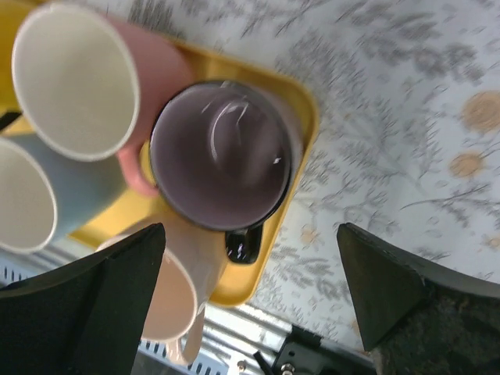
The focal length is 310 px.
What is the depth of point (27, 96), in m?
0.179
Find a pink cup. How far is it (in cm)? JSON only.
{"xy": [96, 77], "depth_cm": 21.4}
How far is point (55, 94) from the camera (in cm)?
19.1
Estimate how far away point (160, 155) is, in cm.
18.7
